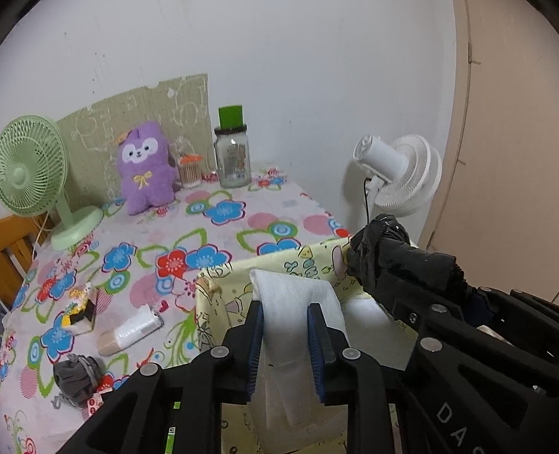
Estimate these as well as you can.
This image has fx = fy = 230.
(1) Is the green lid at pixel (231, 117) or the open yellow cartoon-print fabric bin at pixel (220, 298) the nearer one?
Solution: The open yellow cartoon-print fabric bin sits closer.
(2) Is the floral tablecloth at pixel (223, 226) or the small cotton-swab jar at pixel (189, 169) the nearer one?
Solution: The floral tablecloth sits closer.
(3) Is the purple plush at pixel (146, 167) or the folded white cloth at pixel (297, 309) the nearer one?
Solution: The folded white cloth sits closer.
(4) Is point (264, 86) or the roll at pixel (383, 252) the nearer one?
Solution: The roll at pixel (383, 252) sits closer.
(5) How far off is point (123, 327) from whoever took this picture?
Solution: I'd estimate 205 millimetres.
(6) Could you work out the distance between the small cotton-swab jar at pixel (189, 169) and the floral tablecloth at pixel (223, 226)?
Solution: About 219 millimetres, straight-line.
